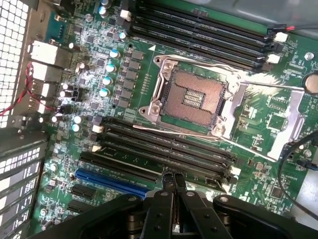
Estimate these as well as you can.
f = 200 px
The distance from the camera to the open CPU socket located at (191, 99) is 0.207 m.
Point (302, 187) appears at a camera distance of 0.211 m.
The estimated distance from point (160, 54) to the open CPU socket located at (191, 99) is 0.058 m.
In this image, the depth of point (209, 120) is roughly 0.206 m.
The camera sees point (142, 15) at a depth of 0.196 m.
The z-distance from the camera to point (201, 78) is 0.202 m.
